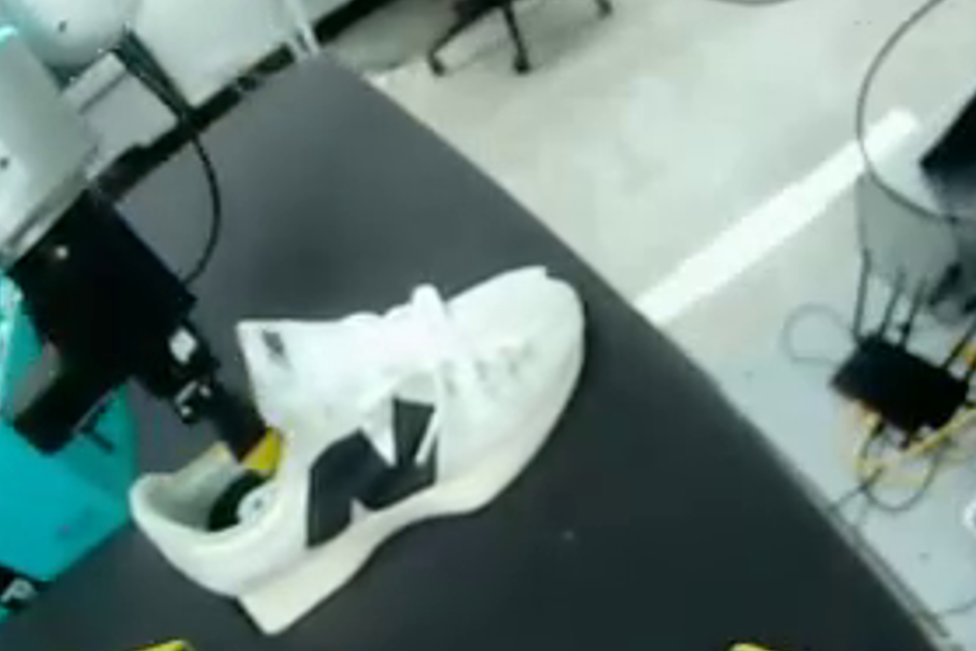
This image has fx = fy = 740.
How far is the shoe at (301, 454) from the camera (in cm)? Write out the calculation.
Real span ≈ 27.8 cm
Edges: (158, 544), (567, 288)
Span in the image = √((567 − 158)² + (544 − 288)²) = 483 px
Distance = focal length × real span / span in the image = 740 × 27.8 / 483 = 42.6 cm
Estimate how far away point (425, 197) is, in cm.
64.9
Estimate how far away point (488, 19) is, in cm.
258.4
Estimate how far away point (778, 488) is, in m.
0.357
